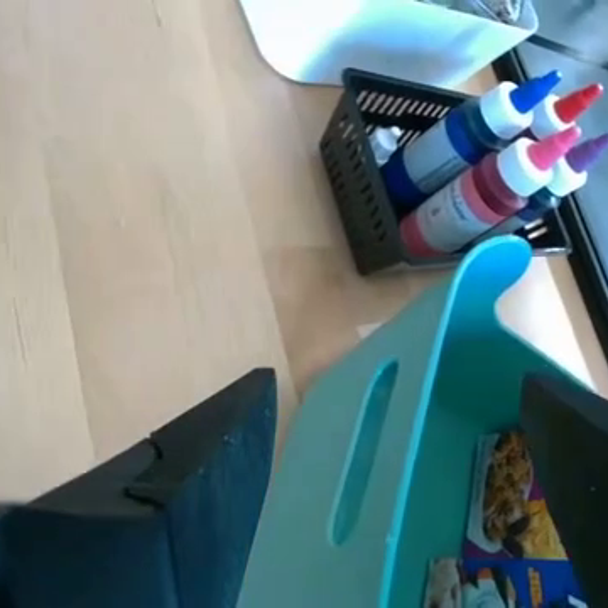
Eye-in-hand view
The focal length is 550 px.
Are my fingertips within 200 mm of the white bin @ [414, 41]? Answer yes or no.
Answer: No.
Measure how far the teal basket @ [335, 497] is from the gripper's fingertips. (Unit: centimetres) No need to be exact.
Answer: 7 cm.
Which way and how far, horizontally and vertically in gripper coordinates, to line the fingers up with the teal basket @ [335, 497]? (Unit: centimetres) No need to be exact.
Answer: 2 cm to the left, then 6 cm down.
